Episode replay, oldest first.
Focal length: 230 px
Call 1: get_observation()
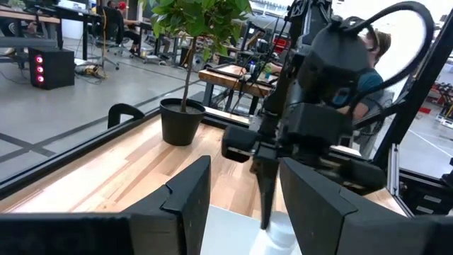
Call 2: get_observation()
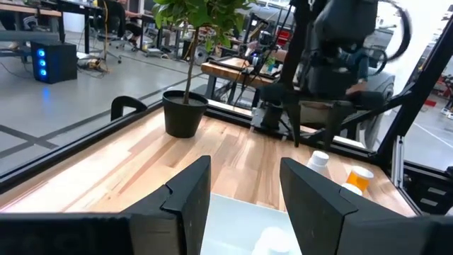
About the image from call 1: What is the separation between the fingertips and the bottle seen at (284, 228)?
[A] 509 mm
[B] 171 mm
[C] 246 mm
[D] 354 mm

[B]

